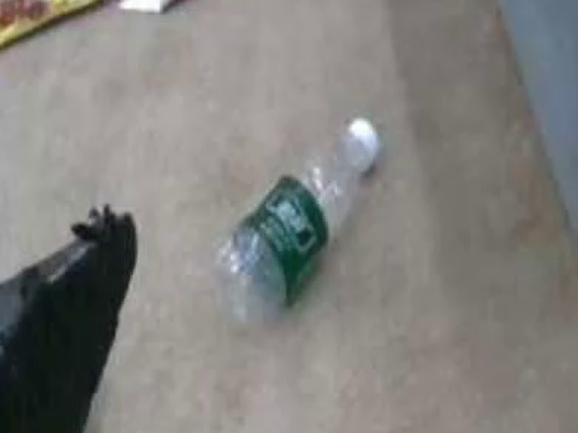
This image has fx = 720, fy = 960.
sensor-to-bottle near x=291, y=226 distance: 0.580 meters.
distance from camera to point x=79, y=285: 0.094 meters.
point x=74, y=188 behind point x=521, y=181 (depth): 0.151 meters.
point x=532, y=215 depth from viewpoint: 0.592 meters.
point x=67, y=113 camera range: 0.848 meters.
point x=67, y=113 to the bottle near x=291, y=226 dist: 0.378 meters.
